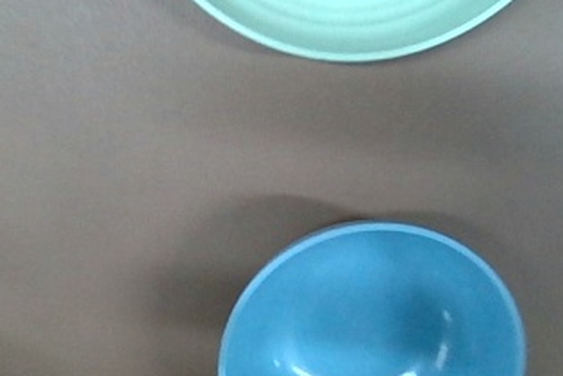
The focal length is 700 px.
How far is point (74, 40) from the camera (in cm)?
31.0
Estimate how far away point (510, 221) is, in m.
0.339
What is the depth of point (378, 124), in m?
0.323
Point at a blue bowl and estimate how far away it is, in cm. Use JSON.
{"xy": [372, 353], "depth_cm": 35.4}
